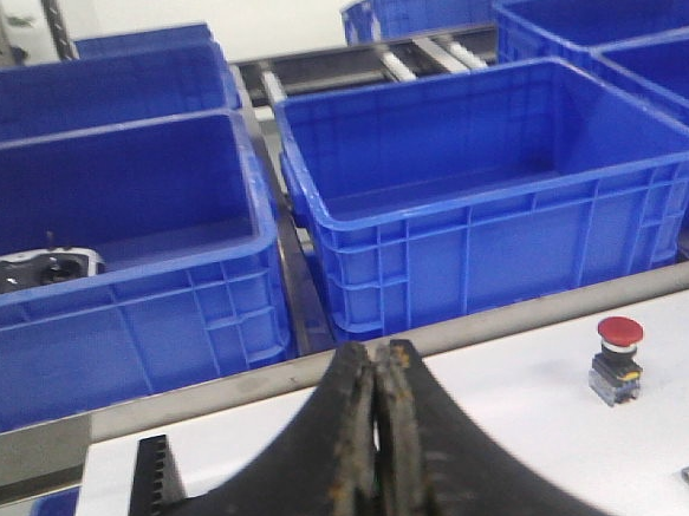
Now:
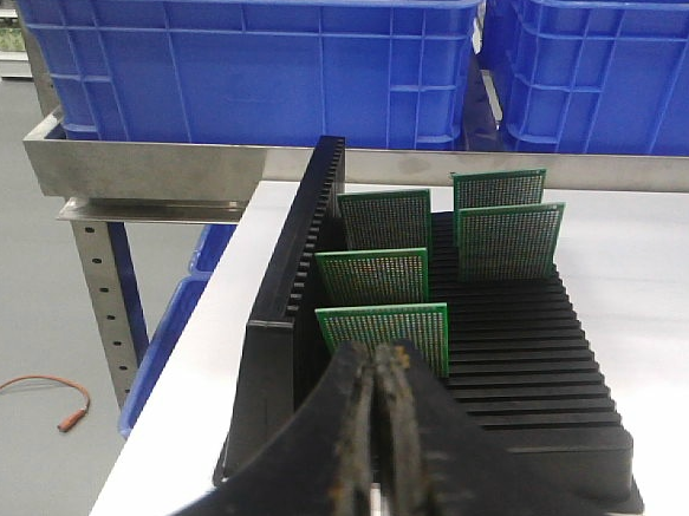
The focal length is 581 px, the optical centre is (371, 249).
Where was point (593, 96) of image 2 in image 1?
[402, 285]
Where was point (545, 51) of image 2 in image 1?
[347, 261]
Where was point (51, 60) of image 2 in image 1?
out of view
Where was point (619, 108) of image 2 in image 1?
[428, 285]
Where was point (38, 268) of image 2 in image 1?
out of view
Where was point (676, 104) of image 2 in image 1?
[475, 271]
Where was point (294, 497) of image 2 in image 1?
on the gripper
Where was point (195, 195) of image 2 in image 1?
[19, 476]
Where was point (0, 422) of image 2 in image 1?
out of view
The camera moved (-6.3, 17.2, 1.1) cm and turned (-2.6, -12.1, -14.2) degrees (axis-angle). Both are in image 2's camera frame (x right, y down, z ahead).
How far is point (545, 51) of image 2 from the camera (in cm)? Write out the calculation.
Match in image 1: (347, 261)
Lens distortion: small
Without the rotation = (347, 261) rotated by (2.6, 12.1, 14.2) degrees = (470, 244)
Disparity in y = 244 − 51 = 193 px
Pixels from centre = 244 − 249 = -5 px
Depth = (focal length × move down − pixels from centre × move ahead) ÷ disparity = (581 × 17.2 − (-5) × 1.1) ÷ 193 = (9993.2 − (-5.5)) ÷ 193 = 9998.7 ÷ 193 = 51.8 cm
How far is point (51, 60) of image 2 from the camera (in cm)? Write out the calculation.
Match in image 1: out of view, so can't triangulate
Depth by eye ≈ 54.0 cm
